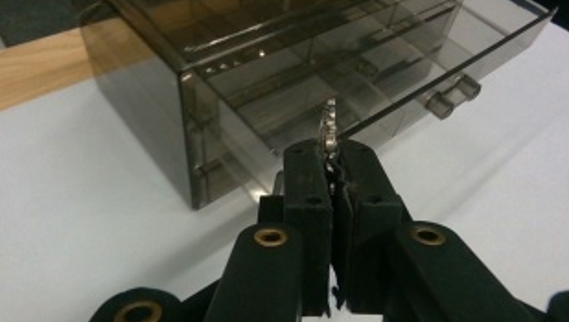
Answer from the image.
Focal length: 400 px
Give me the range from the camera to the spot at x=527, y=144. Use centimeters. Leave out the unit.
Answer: 31.2
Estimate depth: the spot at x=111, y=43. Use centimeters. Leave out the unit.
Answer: 21.5
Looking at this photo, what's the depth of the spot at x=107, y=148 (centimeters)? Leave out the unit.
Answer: 26.3
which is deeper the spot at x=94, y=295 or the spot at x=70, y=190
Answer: spot at x=70, y=190
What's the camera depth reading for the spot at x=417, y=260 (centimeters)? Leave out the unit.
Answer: 6.7
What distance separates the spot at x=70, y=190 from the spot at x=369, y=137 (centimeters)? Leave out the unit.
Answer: 18.0
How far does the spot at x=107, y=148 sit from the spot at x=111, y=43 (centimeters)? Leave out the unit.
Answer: 7.6
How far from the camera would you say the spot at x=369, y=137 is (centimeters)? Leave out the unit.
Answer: 17.7
